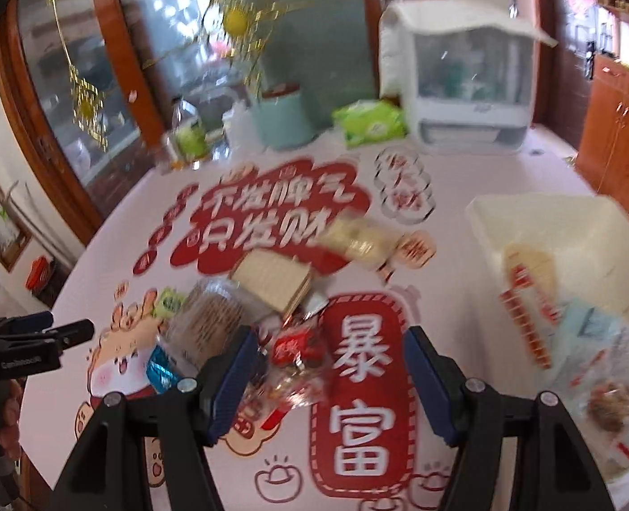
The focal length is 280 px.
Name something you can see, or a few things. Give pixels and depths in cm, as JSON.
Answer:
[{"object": "white bin", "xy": [486, 219], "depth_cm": 23.2}, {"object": "red-wrapped snack", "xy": [298, 351], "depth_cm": 21.9}]

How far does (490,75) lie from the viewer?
313mm

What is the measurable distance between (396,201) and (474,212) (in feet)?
0.53

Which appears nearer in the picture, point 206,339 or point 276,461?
point 276,461

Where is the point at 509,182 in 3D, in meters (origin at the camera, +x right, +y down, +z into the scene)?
(0.314, -0.121, 0.353)

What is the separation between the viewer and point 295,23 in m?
0.43

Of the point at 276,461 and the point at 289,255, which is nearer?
the point at 276,461

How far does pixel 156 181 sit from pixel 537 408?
80.3 centimetres

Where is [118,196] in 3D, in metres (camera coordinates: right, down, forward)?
(-1.113, -0.332, 1.234)

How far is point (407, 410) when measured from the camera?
0.19 metres

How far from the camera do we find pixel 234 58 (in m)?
0.49

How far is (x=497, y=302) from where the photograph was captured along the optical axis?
0.763 ft

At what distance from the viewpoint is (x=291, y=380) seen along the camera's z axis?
0.693ft

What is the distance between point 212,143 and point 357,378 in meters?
0.60

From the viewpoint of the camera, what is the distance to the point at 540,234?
0.23m

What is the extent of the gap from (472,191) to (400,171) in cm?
12.4

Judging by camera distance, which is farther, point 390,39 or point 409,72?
point 390,39

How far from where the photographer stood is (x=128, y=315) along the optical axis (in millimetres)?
328
